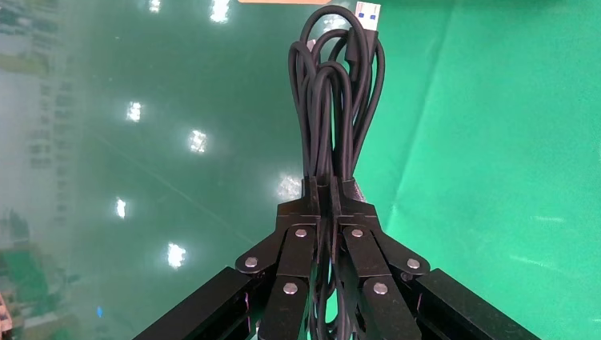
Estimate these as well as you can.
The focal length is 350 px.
<question>which is nearer, pixel 451,109 or pixel 586,270</question>
<answer>pixel 586,270</answer>
<question>Do you think pixel 211,328 or pixel 584,172 is closer to the camera?</question>
<answer>pixel 211,328</answer>
<question>what is distance of pixel 274,137 to the camera
Answer in cm.</question>
<answer>47 cm</answer>
<question>Say the depth of pixel 256,253. Answer in cm.</question>
<answer>11 cm</answer>
<question>Estimate the camera's range to pixel 254,81. Answer in cm.</question>
<answer>49 cm</answer>
<question>I want to know how far pixel 254,81 is from pixel 451,109. Answer in cm.</question>
<answer>27 cm</answer>
<question>How far does pixel 211,328 sit from pixel 274,137? Answer in cm.</question>
<answer>39 cm</answer>
<question>Calculate the distance from pixel 584,172 to pixel 586,270. Answer in cm.</question>
<answer>8 cm</answer>
